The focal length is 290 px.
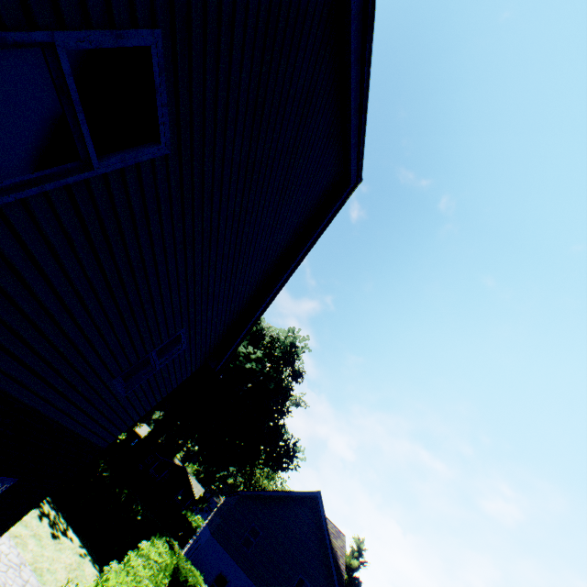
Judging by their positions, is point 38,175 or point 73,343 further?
point 73,343

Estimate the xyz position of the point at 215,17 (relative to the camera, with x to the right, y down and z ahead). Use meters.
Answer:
(-0.69, -2.43, 2.59)

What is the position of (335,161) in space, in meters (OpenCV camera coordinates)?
(0.96, -3.03, 6.75)

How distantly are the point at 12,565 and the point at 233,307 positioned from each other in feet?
32.4

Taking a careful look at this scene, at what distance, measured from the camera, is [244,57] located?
3080mm

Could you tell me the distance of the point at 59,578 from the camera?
9.90 meters

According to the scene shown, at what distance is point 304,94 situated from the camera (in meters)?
4.25

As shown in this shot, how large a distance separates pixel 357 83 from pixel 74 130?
12.6 feet

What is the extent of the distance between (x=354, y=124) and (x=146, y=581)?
12.4 m

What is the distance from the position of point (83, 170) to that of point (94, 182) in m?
0.15

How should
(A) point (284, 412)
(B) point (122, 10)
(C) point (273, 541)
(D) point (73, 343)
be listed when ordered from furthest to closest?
(A) point (284, 412), (C) point (273, 541), (D) point (73, 343), (B) point (122, 10)

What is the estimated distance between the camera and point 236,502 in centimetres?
2414

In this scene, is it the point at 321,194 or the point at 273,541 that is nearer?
the point at 321,194

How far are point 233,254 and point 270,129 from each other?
2420mm

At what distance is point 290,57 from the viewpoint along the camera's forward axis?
3.58 m

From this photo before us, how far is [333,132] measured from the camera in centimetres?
574

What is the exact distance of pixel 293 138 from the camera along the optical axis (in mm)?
4809

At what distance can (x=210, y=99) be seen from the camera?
10.2 ft

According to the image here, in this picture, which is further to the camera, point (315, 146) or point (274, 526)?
point (274, 526)

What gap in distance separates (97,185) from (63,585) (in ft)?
45.6

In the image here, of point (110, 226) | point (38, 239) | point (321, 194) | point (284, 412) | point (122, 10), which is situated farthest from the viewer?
point (284, 412)

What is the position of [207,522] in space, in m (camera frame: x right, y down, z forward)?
(-9.96, 26.58, 34.09)

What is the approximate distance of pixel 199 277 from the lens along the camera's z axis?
5.37m
